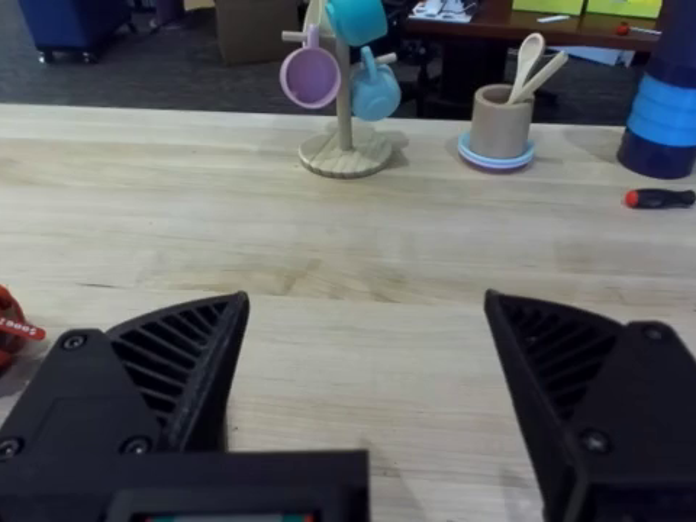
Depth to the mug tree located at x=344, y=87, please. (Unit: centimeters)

approx. 51.6 cm

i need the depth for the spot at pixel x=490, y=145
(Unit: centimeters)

approx. 52.9 cm

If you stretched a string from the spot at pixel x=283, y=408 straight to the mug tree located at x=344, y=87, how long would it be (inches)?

approx. 12.7 in

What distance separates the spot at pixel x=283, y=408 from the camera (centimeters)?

approx. 33.2 cm

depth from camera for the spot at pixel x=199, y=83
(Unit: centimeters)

approx. 297.3 cm

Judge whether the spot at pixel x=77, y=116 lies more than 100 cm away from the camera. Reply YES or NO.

NO

